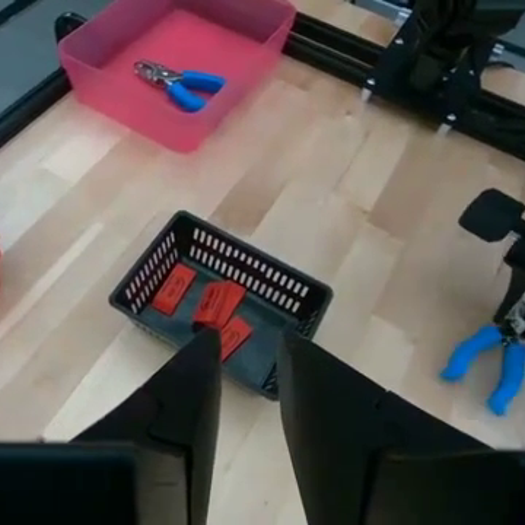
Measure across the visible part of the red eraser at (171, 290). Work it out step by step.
Actual span ≈ 5.1 cm
Edge pixels: (159, 311), (187, 267)
Span in pixels = √((187 - 159)² + (311 - 267)²) = 52 px
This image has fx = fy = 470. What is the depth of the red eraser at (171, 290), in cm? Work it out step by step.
Distance from the camera = focal length × actual span / span in pixels = 470 × 5.1 / 52 = 46.1 cm
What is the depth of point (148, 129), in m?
0.540
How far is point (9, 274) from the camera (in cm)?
44.5
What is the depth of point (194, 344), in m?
0.095
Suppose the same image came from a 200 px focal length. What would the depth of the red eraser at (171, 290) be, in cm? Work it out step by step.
Distance from the camera = focal length × actual span / span in pixels = 200 × 5.1 / 52 = 19.6 cm
